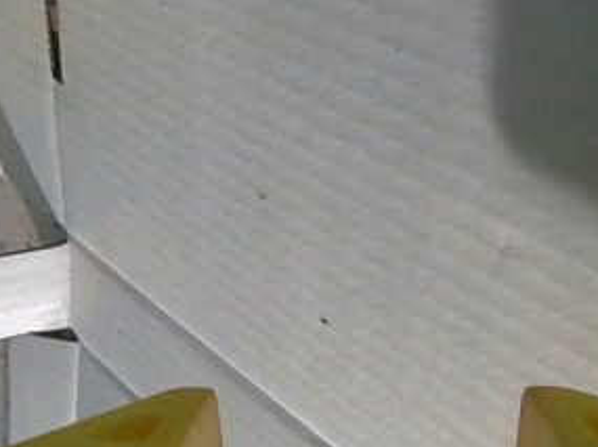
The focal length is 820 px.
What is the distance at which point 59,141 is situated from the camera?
195 mm

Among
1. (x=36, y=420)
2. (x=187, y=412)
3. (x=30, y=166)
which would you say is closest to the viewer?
(x=187, y=412)

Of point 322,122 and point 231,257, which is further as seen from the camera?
point 231,257

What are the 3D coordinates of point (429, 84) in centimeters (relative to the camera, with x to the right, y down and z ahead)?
(1.8, -1.9, 11.2)

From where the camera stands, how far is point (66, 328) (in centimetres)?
22.6

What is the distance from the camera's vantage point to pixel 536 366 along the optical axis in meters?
0.114

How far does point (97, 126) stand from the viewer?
0.593 feet

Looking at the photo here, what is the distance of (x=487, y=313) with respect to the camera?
0.385 feet

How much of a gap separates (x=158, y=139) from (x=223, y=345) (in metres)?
0.043

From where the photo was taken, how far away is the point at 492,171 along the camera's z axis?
0.109 metres

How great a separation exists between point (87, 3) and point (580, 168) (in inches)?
4.39

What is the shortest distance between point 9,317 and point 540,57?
0.163 meters

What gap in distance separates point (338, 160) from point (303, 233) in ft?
0.058

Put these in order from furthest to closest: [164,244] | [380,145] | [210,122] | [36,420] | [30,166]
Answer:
[36,420], [30,166], [164,244], [210,122], [380,145]

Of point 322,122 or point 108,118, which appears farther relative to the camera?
point 108,118

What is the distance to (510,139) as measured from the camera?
105mm

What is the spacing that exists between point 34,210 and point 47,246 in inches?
0.41

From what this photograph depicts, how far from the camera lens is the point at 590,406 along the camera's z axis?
0.276 feet

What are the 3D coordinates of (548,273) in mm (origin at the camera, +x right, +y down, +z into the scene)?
(33, 7, 108)

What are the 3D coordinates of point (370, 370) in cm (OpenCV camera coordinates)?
(1.2, 2.4, 14.0)

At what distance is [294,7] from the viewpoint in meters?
0.125

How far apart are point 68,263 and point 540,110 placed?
14.3cm
